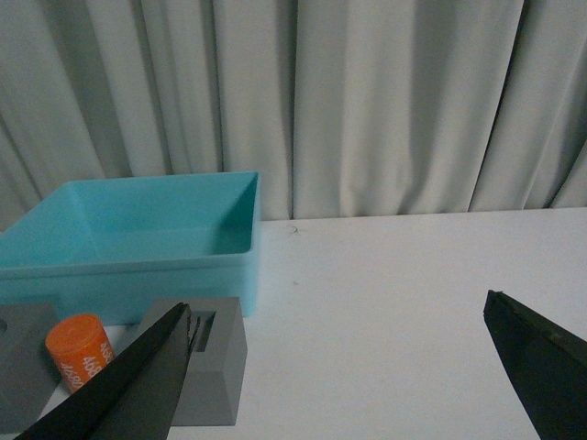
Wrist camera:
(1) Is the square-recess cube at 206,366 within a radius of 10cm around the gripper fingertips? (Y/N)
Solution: N
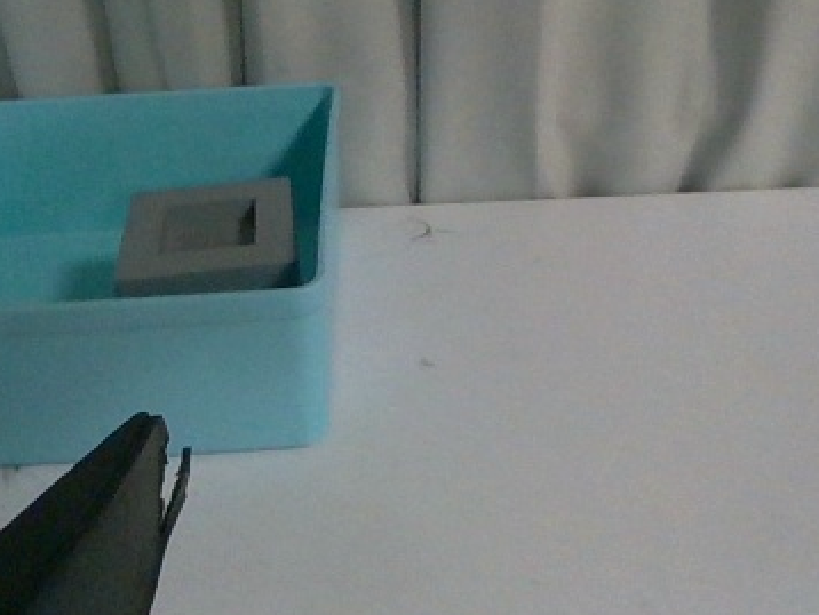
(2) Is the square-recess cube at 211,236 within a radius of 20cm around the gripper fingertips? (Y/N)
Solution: N
